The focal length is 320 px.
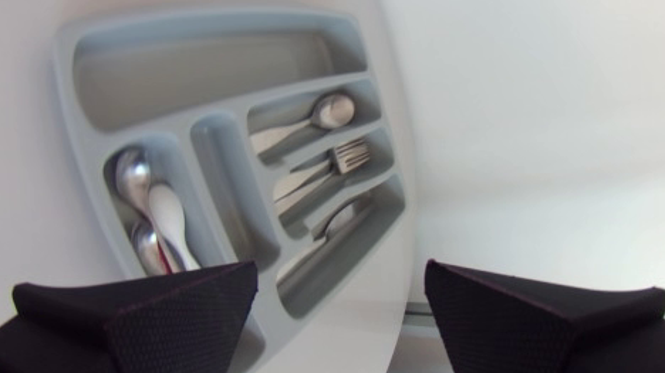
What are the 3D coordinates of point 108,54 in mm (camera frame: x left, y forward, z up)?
(165, 181, 96)

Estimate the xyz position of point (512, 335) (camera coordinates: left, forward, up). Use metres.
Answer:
(-0.042, 0.062, -0.036)

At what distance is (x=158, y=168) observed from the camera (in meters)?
0.20

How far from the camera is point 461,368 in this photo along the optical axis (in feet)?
0.28

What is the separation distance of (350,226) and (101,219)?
1.005ft

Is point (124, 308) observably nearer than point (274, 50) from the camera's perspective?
Yes

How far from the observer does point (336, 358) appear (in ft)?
1.21

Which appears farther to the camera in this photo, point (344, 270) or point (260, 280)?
point (344, 270)

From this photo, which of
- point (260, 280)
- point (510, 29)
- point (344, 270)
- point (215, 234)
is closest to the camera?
point (215, 234)

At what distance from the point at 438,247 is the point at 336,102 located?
1.669ft

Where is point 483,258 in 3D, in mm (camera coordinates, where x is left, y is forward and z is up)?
(-358, 695, -173)

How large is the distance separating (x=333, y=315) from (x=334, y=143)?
20.8 cm

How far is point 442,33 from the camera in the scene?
0.59 meters

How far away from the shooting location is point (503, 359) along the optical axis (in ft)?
0.21

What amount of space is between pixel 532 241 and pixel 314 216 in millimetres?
556

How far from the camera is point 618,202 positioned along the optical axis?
481 mm

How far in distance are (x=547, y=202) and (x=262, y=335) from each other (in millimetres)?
622

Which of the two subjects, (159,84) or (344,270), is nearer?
(159,84)

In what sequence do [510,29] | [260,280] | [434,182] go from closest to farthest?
[260,280]
[510,29]
[434,182]

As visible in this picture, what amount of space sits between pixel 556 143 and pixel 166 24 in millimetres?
666

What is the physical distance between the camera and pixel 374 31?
575 millimetres

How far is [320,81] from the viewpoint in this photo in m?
0.31

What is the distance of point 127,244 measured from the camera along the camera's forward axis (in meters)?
0.16
